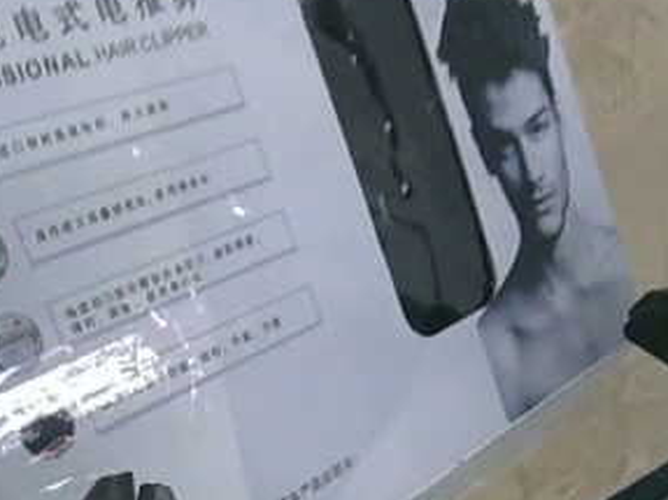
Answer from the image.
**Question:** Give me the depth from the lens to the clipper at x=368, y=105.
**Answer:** 10.5 in.

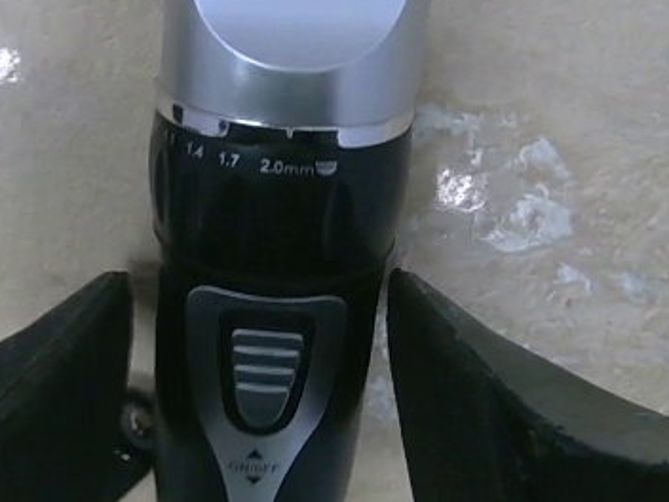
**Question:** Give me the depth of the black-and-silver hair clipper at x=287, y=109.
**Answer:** 3.8 in.

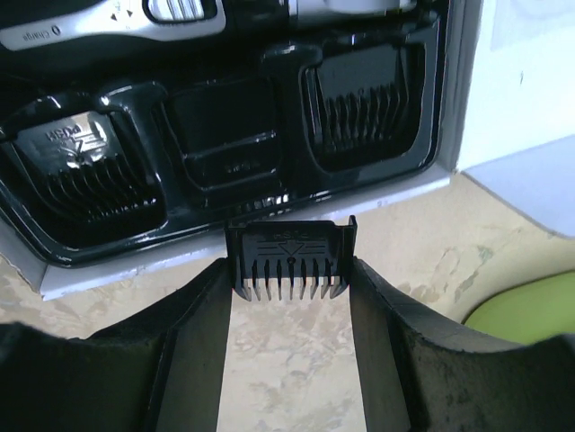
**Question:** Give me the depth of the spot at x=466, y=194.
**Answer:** 10.7 in.

